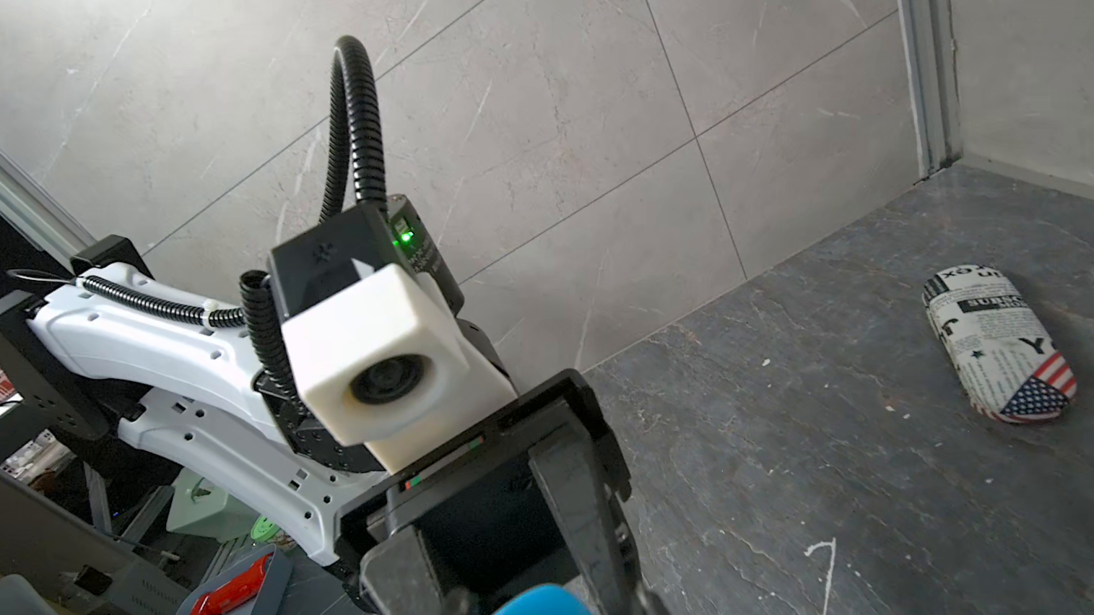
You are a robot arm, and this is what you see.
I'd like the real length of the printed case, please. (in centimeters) 15
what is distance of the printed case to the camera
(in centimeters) 37
